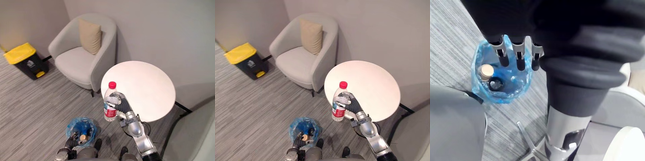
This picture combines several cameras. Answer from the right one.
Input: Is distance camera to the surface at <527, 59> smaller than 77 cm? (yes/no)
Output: Yes.
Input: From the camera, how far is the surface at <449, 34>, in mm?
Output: Looks like 484 mm.
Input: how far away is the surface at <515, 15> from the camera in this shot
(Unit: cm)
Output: Maybe 6.4 cm.
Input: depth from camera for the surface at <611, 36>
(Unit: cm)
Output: About 4.9 cm from the camera.
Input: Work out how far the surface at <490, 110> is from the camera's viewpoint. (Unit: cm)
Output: I'd estimate 58.0 cm.
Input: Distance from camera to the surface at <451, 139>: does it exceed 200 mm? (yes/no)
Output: No.
